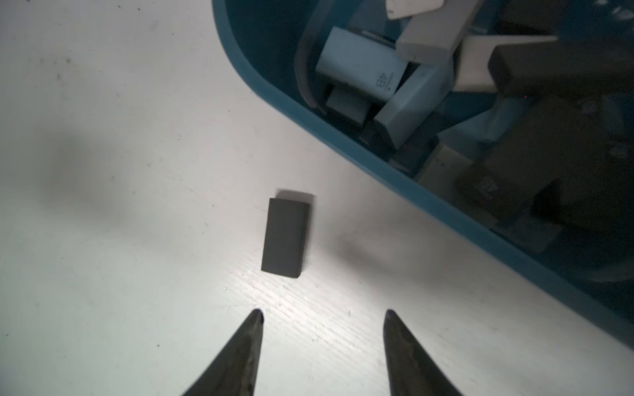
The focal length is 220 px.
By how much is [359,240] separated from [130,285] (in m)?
0.180

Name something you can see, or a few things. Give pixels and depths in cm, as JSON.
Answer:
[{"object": "storage box", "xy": [480, 229], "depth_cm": 7.1}, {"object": "bench", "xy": [103, 274], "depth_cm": 17.7}, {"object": "eraser", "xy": [285, 238], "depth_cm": 14.2}]

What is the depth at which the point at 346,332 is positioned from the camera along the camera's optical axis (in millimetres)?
145

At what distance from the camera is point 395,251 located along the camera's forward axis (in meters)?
0.139

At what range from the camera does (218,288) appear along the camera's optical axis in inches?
6.31

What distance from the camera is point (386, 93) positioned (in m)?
0.119

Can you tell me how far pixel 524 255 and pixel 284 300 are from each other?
130 mm

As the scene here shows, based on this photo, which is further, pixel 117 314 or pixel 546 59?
pixel 117 314

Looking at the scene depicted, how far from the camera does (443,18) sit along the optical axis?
105mm

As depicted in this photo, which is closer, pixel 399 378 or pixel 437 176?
pixel 399 378

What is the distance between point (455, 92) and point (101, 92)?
25.5 centimetres

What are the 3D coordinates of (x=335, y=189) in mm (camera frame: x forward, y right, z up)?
(145, 11, 5)

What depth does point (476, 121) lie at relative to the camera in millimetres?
118

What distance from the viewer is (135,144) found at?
170mm

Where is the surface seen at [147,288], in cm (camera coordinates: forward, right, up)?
(17.0, -13.2, -6.6)

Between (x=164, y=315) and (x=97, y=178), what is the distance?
4.51 inches

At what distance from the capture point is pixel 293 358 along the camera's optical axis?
0.151 m
